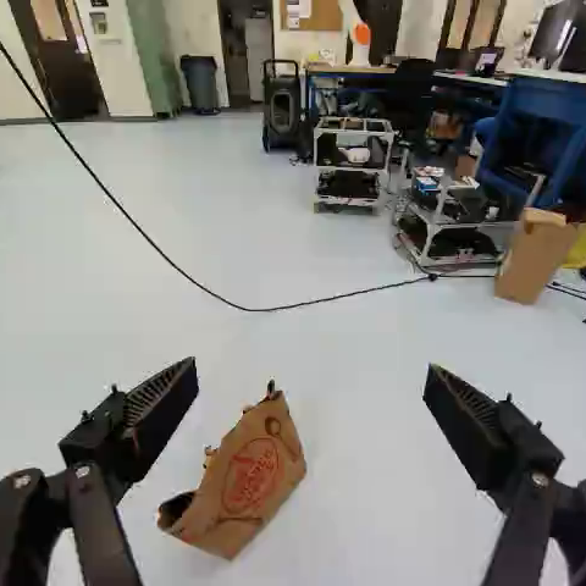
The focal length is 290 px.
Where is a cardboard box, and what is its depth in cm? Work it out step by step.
Pixel: (541, 241)
Endpoints: (518, 301), (554, 213)
Apparent size = √((554 - 518)² + (301 - 213)²) = 95 px
Physical size ≈ 49.2 cm
Distance from the camera = focal length · physical size / apparent size = 290 · 49.2 / 95 = 150.2 cm
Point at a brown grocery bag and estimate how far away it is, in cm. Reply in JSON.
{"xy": [256, 466], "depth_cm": 76.0}
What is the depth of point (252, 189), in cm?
284.9
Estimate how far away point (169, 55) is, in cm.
500.3
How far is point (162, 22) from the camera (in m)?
4.655
